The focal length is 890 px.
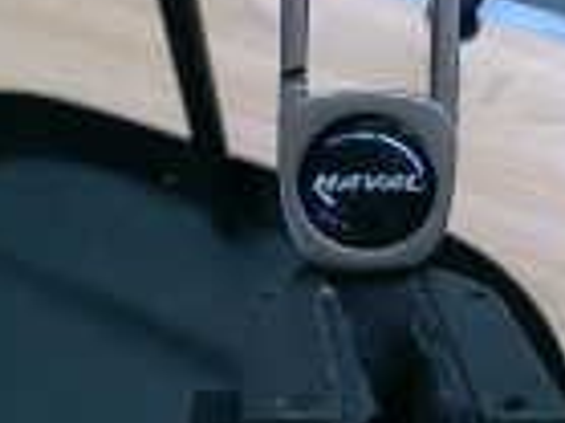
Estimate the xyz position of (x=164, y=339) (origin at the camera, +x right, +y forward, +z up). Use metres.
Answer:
(-0.042, 0.318, -0.047)

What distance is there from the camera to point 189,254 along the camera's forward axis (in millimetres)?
340

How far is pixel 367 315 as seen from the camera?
0.305 ft

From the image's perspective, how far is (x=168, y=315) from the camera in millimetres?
324

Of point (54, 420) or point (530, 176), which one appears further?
point (530, 176)

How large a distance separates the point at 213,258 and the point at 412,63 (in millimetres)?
136

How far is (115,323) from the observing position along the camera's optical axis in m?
0.323

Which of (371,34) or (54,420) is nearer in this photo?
(54,420)

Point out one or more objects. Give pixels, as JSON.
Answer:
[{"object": "keychain", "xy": [363, 152]}]

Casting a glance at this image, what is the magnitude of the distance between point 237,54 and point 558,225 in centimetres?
16.4

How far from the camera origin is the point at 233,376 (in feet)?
1.006

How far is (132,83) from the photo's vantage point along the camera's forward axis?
1.327ft

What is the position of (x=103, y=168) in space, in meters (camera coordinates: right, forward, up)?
(-0.073, 0.368, 0.017)

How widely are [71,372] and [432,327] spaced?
0.802 ft

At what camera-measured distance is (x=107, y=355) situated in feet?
1.036

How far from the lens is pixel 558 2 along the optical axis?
1.398 metres

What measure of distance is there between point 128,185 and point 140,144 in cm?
2.1
